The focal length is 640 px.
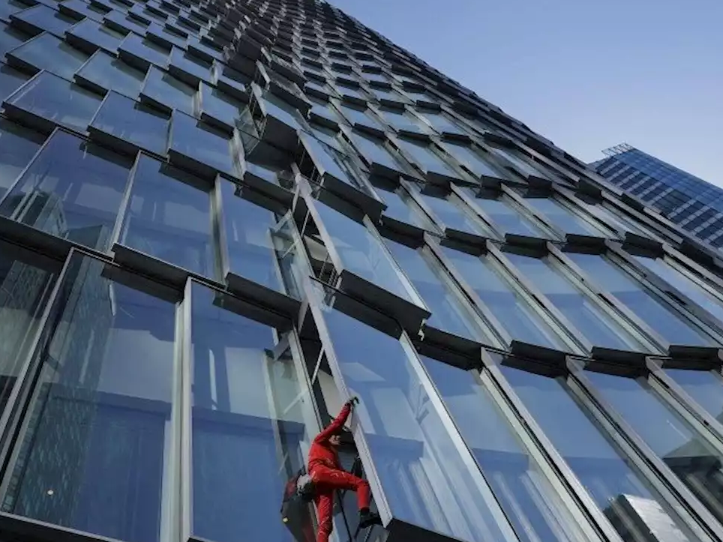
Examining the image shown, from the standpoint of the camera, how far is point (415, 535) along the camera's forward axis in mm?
5484

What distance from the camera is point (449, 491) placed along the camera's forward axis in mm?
6752

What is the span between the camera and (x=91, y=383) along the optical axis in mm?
6005

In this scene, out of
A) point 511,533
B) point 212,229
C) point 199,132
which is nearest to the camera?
point 511,533

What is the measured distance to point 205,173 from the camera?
1265 cm

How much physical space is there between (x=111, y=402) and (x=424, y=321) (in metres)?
5.84

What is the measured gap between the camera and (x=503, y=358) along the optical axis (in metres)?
10.9

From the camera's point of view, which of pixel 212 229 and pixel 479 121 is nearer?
pixel 212 229

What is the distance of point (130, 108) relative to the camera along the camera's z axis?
47.5 feet

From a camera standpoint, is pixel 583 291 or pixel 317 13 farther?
pixel 317 13

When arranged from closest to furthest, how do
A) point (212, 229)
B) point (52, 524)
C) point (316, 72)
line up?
point (52, 524) → point (212, 229) → point (316, 72)

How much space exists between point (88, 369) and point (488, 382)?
20.5 feet

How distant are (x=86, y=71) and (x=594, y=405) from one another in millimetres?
13534

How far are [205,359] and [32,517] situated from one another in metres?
2.95

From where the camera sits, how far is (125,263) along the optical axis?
805 centimetres

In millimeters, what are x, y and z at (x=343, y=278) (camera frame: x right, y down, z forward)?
(-273, 108, 9753)

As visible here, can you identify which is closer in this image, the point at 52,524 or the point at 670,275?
the point at 52,524

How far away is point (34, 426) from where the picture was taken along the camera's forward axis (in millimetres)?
5040

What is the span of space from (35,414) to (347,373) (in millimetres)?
3434

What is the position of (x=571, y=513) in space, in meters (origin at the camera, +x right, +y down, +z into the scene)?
(2.46, 2.85, 7.86)

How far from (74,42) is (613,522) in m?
17.9

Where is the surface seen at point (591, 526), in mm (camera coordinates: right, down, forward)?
(2615, 2917, 7657)

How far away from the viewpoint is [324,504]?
557 cm
